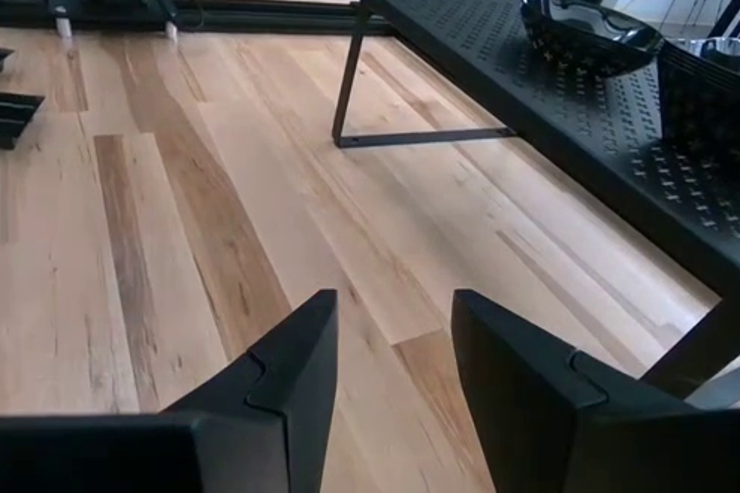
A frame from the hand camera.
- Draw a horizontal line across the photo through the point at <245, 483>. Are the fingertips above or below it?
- above
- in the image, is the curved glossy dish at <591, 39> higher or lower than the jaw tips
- higher
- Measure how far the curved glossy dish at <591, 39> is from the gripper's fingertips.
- ~22.1 centimeters
